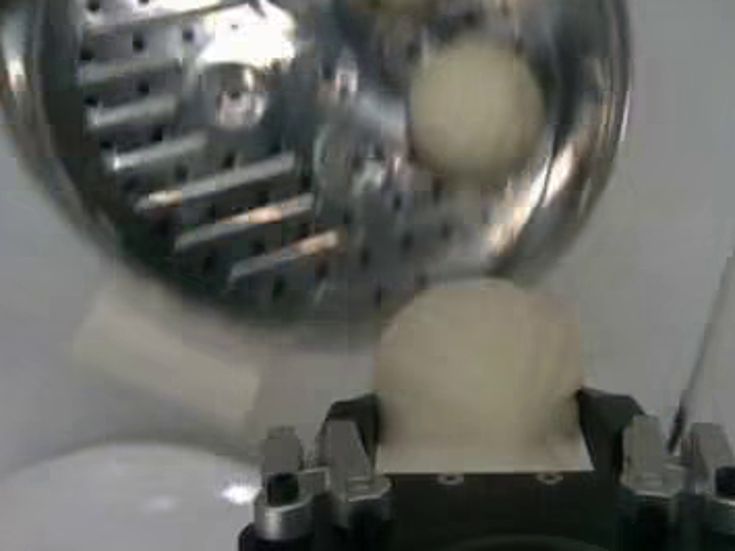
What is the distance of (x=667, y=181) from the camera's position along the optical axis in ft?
1.89

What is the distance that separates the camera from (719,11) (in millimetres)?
602

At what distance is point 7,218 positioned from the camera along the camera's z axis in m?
0.48

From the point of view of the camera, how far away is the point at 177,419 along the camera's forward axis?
1.597 ft

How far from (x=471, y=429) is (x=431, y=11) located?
0.871ft

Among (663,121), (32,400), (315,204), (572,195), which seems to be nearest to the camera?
(572,195)

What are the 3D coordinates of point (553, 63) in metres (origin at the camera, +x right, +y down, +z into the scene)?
(0.107, -0.122, 0.378)

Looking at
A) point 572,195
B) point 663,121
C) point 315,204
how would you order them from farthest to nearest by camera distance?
point 663,121 > point 315,204 > point 572,195

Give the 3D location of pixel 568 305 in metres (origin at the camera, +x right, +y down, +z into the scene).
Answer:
(0.165, 0.025, 0.547)

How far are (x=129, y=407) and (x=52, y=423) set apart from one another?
0.154 feet

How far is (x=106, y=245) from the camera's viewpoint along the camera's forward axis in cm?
28.8

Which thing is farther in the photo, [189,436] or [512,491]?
[189,436]

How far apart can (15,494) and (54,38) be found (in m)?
0.28

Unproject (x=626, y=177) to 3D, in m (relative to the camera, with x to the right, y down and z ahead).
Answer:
(0.225, -0.085, 0.569)

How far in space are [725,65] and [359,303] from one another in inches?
18.12

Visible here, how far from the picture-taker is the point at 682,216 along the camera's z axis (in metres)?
0.58

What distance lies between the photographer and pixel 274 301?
14.38 inches

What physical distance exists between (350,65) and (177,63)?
3.56 inches

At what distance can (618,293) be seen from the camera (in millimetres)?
555

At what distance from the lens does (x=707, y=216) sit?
581mm

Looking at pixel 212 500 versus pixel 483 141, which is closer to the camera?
pixel 483 141

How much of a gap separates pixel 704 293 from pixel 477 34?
33.5cm

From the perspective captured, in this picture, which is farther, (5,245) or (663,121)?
(663,121)
